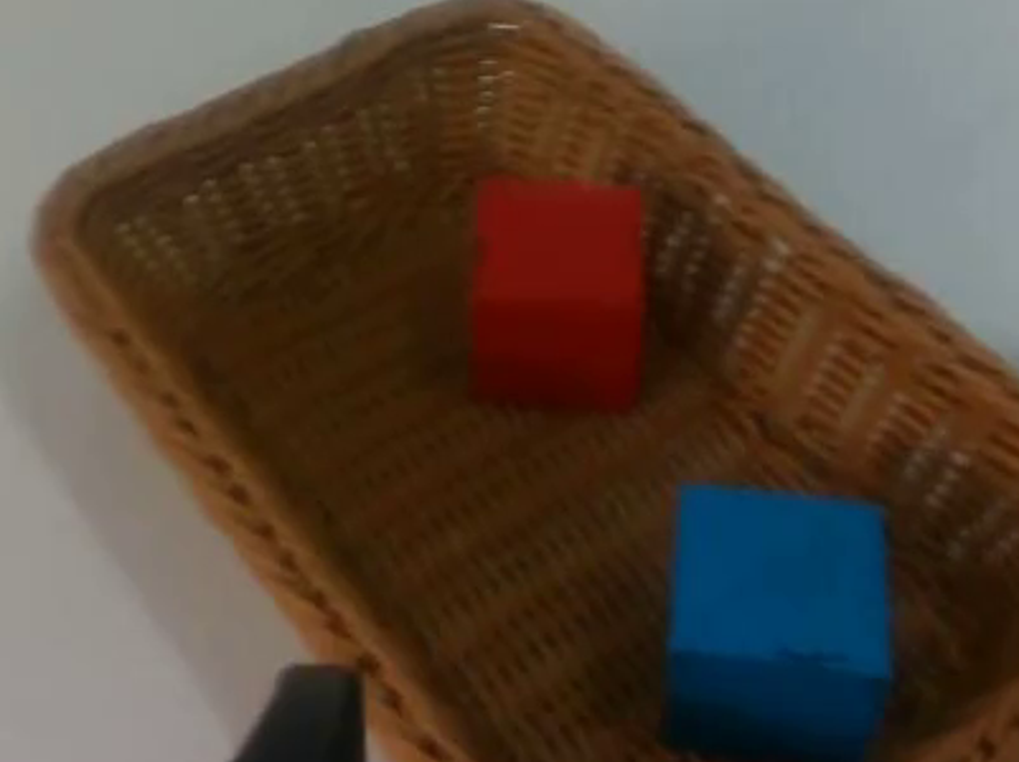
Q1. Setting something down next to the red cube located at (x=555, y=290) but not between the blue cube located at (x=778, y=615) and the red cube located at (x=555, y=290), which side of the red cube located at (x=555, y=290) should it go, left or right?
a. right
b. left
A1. b. left

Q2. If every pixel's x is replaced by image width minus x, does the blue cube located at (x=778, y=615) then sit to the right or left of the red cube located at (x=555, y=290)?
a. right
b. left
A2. b. left

